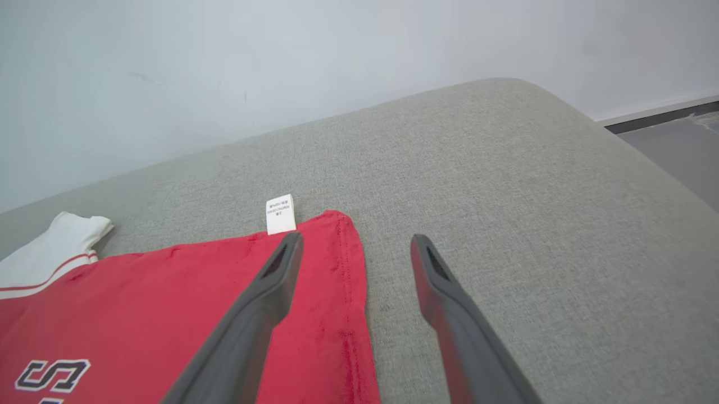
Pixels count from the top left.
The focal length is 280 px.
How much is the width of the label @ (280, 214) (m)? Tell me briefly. The span of the label @ (280, 214) from edge to edge is 0.025 meters.
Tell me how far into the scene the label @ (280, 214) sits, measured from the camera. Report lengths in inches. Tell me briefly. The label @ (280, 214) sits 9.5 inches from the camera.
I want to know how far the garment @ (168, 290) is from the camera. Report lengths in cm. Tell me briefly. The camera sees the garment @ (168, 290) at a depth of 22.2 centimeters.
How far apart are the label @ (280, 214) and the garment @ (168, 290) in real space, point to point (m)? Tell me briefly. Measured point to point, the label @ (280, 214) and the garment @ (168, 290) are 0.109 meters apart.
